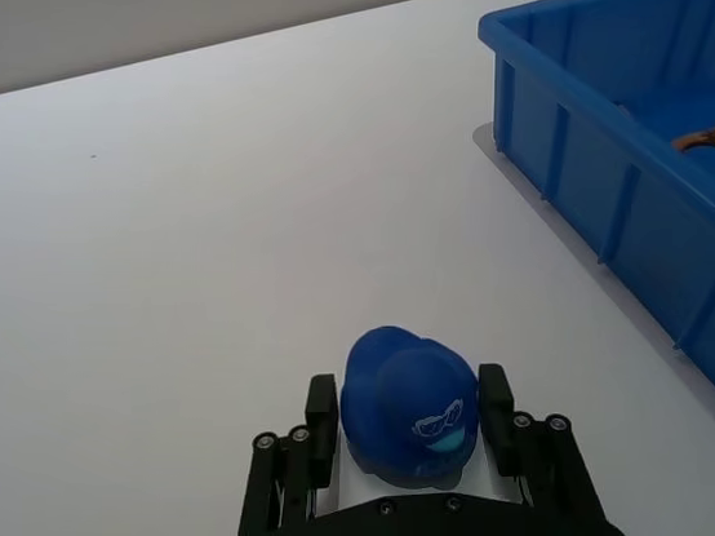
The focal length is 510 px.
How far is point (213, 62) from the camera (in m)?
0.40
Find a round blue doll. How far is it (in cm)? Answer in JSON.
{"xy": [411, 407], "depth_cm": 14.4}
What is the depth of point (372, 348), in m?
0.17
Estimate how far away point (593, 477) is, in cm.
15.7
